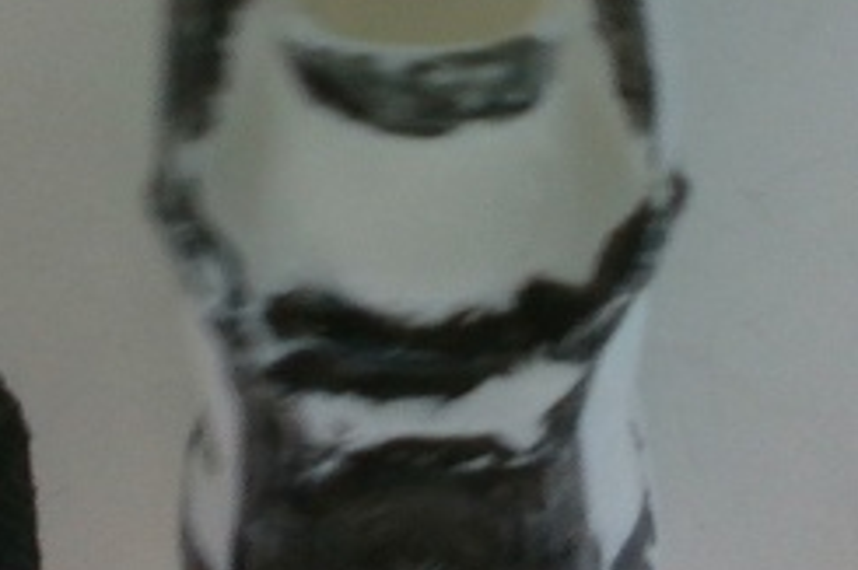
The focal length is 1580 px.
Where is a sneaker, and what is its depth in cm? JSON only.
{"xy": [421, 145], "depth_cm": 14.0}
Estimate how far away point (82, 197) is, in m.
0.200
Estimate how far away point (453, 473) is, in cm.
15.3
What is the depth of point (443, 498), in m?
0.155
